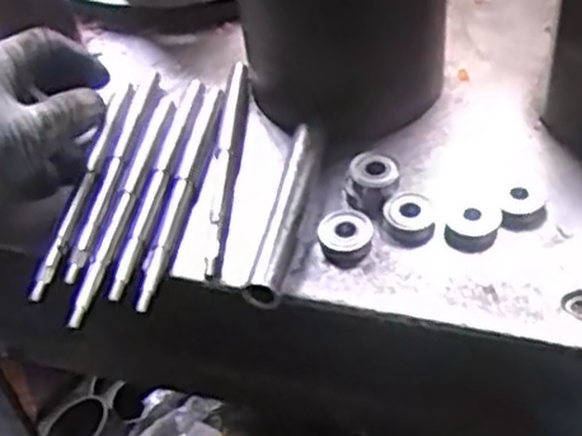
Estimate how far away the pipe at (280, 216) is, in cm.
51.3
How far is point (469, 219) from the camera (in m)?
0.504
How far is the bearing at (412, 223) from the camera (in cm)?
51.6
